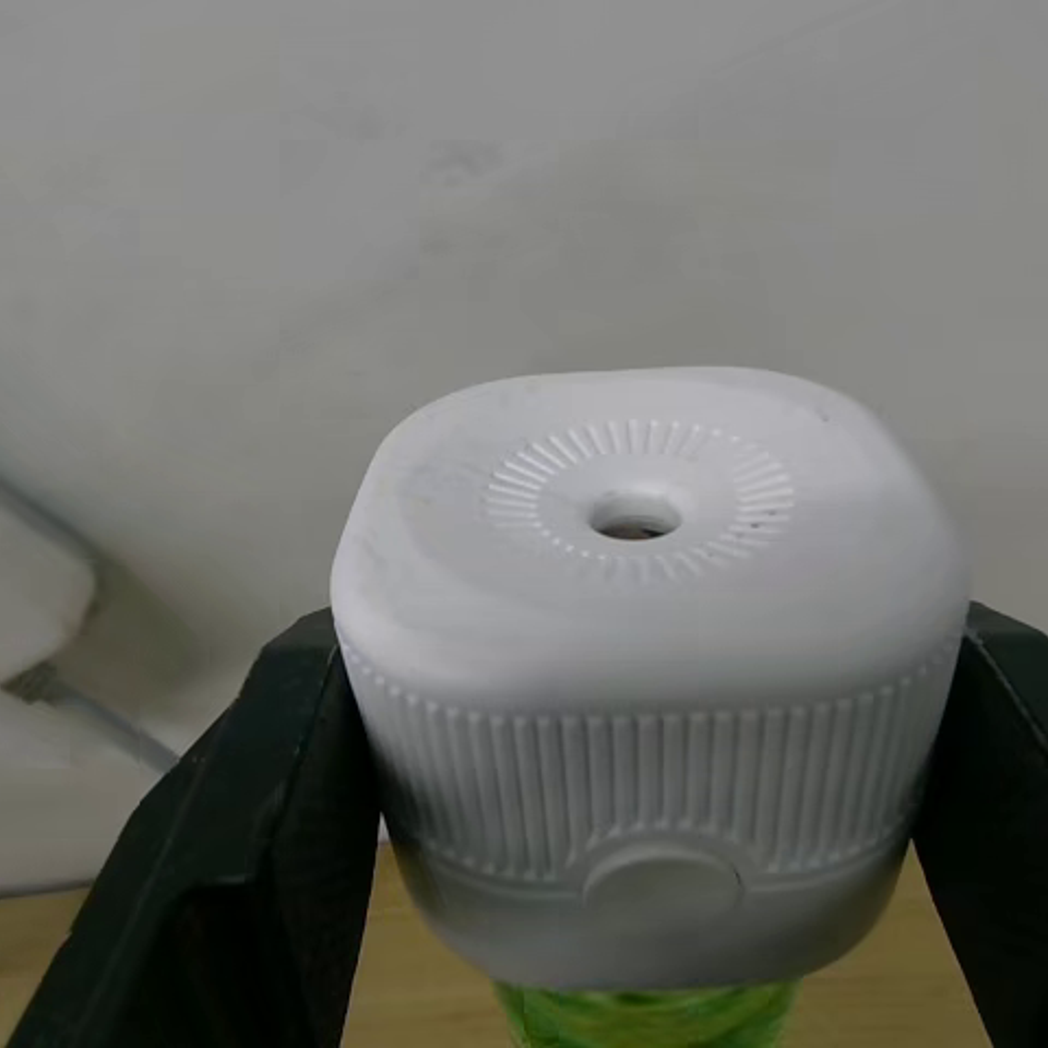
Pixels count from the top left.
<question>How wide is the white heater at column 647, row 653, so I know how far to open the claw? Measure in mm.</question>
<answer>49 mm</answer>
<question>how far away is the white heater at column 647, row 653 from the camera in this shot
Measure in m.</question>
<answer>0.06 m</answer>
